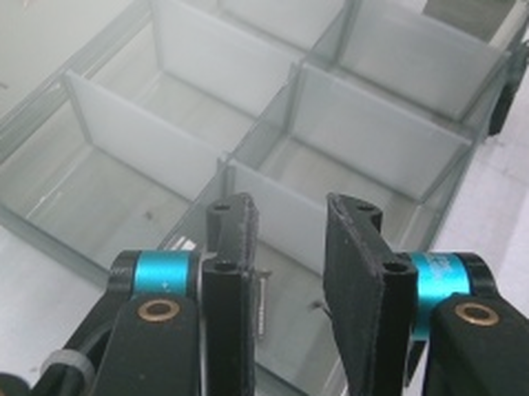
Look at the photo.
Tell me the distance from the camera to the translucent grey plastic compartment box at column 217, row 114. 20.6 centimeters
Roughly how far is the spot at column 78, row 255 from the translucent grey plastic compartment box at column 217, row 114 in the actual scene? 9.7 centimeters
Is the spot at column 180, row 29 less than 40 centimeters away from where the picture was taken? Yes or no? yes
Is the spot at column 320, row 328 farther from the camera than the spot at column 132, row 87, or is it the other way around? the spot at column 132, row 87
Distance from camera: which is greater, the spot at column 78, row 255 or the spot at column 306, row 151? the spot at column 306, row 151
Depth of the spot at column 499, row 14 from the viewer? 21.6 centimeters
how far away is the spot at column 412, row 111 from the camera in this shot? 22.0 centimeters
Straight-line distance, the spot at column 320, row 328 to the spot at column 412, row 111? 11.0 centimeters
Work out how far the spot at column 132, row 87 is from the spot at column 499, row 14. 16.4 centimeters
